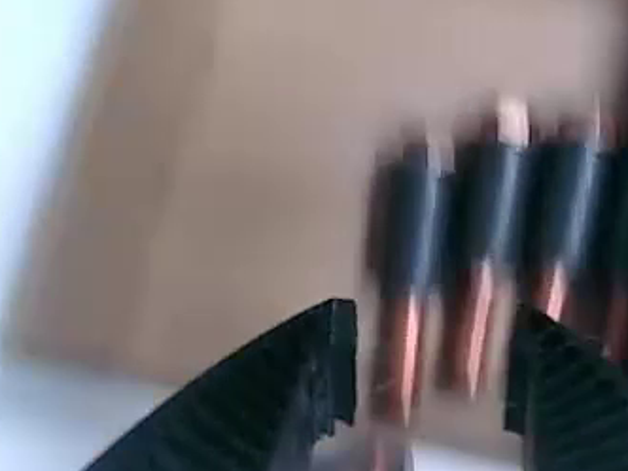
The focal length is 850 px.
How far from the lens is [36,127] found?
0.891 ft

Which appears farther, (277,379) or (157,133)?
(157,133)

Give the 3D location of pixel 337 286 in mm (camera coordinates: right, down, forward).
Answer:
(7, 14, 236)

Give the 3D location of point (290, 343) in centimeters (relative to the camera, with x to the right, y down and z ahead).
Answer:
(-0.3, 1.6, 12.6)

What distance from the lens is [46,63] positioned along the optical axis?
0.28 metres

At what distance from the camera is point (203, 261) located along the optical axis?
24.6cm

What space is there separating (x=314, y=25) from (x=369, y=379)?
0.11 metres

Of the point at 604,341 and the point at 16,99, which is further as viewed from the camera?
the point at 16,99

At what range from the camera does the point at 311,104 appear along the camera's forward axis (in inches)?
9.89

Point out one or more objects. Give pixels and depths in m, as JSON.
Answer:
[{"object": "cardboard box", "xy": [190, 133], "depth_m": 0.257}]

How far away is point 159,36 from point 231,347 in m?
0.09

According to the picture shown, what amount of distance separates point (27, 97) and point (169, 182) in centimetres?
5.8

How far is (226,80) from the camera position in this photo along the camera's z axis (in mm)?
259

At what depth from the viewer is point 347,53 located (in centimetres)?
25.2

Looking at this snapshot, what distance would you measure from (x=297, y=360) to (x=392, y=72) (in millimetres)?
143

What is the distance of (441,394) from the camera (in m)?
0.22

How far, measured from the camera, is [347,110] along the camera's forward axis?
0.25 meters
